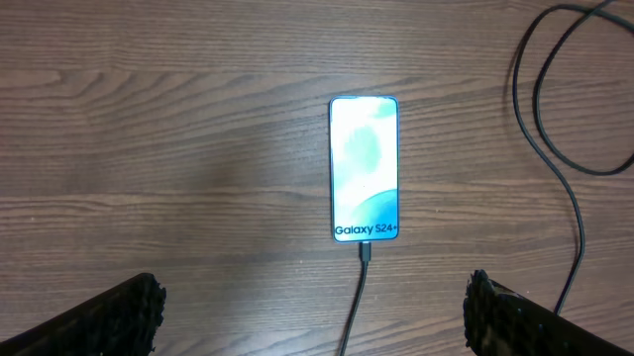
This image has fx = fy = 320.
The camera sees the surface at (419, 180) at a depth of 0.37 m.
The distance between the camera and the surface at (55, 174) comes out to 0.32 m.
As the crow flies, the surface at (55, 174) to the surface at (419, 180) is 0.38 m.
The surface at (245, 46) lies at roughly 0.34 m from the camera.
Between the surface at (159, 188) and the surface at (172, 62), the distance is 0.13 m.
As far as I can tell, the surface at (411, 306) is 0.38 m from the camera.
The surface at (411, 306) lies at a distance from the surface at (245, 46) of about 0.35 m.
